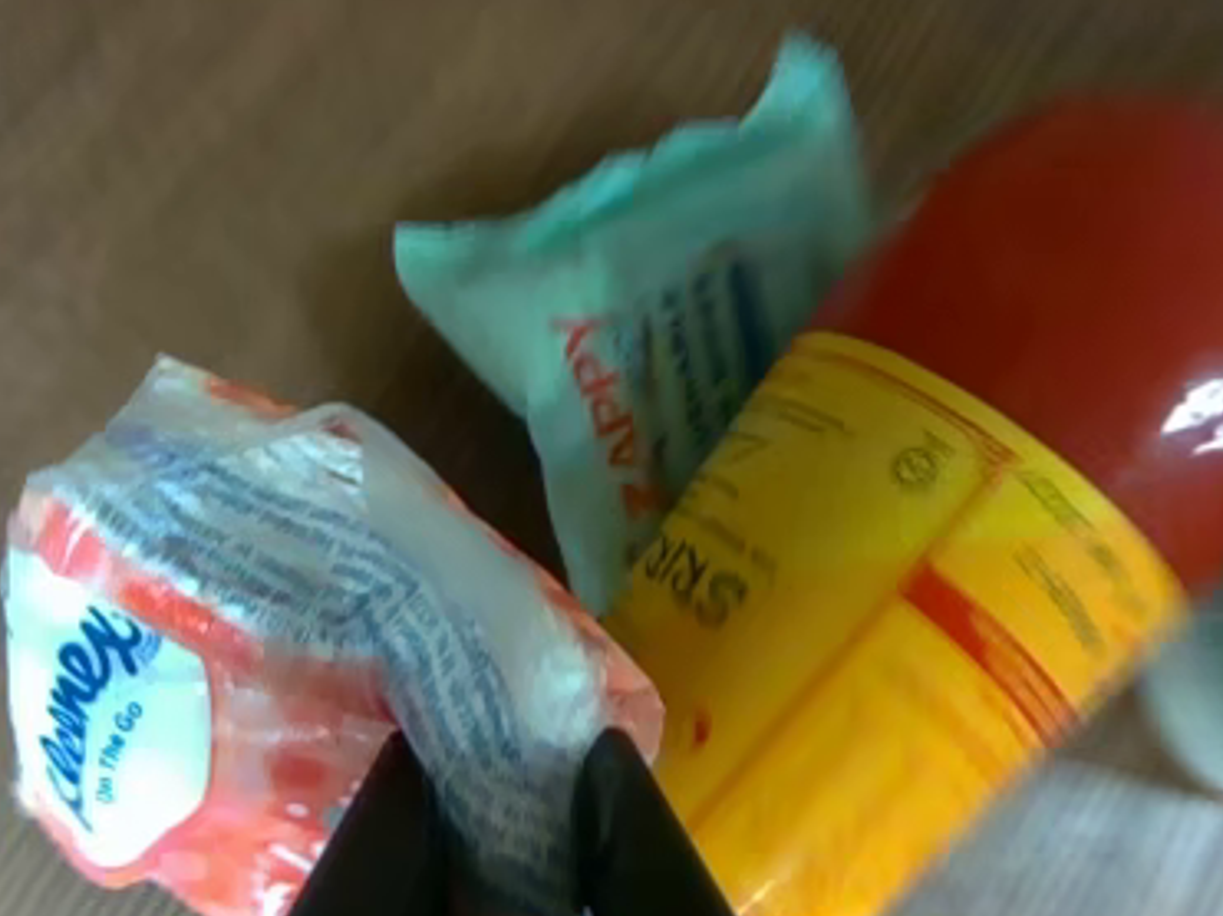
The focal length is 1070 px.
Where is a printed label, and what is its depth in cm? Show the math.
Position in the image: (898, 601)
Edges: (694, 481), (996, 789)
Apparent span = √((996 - 694)² + (789 - 481)²) = 431 px
Real span ≈ 5.3 cm
Distance = focal length · real span / apparent span = 1070 · 5.3 / 431 = 13.2 cm
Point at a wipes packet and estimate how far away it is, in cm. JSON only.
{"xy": [618, 304], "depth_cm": 16.8}
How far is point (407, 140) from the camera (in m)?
0.194
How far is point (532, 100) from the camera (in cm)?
20.0
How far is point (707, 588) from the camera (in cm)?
13.8
